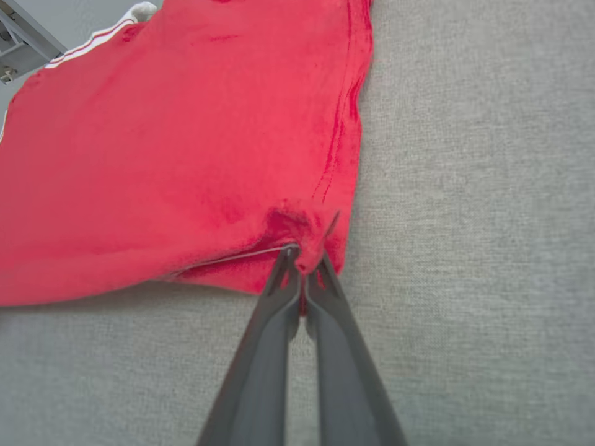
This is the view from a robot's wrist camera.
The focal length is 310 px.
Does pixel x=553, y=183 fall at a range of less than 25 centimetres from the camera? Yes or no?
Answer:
Yes.
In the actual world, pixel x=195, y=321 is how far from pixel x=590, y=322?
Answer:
17.2 centimetres.
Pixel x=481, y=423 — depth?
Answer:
11.2 centimetres.
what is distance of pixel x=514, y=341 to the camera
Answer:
11.6 centimetres.
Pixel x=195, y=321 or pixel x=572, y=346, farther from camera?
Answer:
Pixel x=195, y=321.
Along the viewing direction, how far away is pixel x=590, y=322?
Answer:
11.0 centimetres.
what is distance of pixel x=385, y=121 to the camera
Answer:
16.7 centimetres.
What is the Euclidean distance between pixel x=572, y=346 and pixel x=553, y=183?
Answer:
6.6 centimetres.
